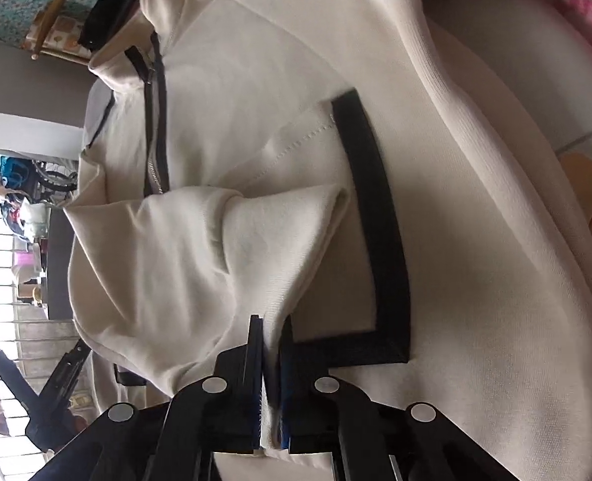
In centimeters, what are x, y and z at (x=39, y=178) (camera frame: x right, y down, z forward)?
(-163.6, -41.9, 142.3)

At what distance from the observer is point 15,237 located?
1771 millimetres

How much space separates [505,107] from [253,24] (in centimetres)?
17.9

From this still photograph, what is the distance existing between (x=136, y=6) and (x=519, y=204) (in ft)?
4.06

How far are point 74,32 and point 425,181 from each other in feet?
5.91

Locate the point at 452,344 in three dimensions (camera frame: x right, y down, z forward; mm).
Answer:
(60, 39, 101)

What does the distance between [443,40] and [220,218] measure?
14.0cm

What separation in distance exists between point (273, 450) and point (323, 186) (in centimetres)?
14.2

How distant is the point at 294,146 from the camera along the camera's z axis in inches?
5.88

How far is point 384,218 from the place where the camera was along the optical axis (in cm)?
12.3

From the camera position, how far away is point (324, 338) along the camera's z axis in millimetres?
131

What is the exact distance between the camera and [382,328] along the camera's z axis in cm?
11.8

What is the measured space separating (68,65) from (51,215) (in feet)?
3.09

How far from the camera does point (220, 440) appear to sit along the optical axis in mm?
62

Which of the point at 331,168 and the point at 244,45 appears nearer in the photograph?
the point at 331,168

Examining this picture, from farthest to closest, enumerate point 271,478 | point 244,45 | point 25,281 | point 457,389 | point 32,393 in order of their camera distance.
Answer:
1. point 25,281
2. point 32,393
3. point 244,45
4. point 271,478
5. point 457,389

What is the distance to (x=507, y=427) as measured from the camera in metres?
0.08

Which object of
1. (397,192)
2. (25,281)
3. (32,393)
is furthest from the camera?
(25,281)

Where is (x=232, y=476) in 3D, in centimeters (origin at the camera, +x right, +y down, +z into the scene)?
(-4.0, 16.1, 16.0)

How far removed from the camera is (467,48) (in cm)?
9.2

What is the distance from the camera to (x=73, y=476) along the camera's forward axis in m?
0.04

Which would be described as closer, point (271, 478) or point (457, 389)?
point (457, 389)
